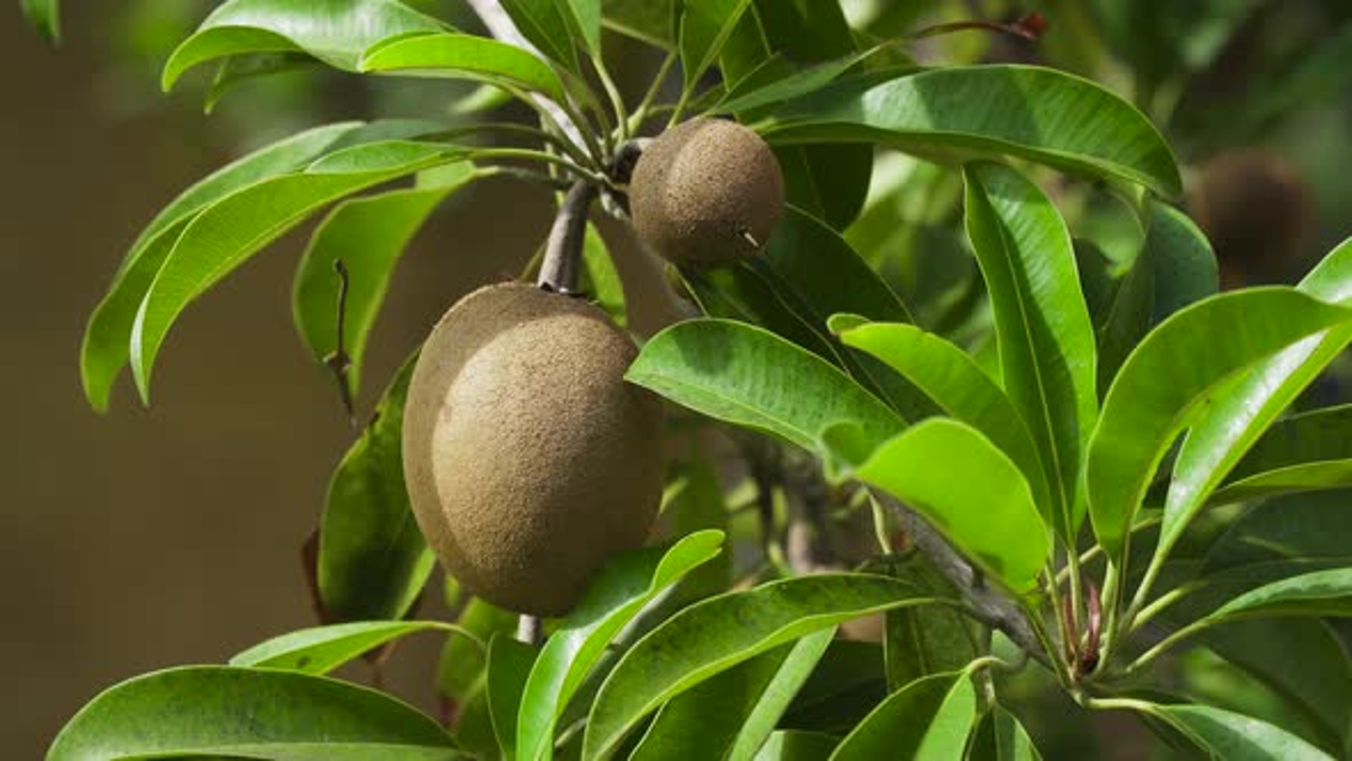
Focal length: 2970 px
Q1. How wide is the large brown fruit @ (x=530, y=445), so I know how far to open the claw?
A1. About 5.7 cm.

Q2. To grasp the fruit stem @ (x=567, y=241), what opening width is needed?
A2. About 0.7 cm.

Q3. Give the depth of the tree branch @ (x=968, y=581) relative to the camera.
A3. About 67.1 cm.

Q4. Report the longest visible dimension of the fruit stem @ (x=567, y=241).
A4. About 2.7 cm.

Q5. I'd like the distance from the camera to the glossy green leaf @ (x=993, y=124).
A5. About 68.3 cm.

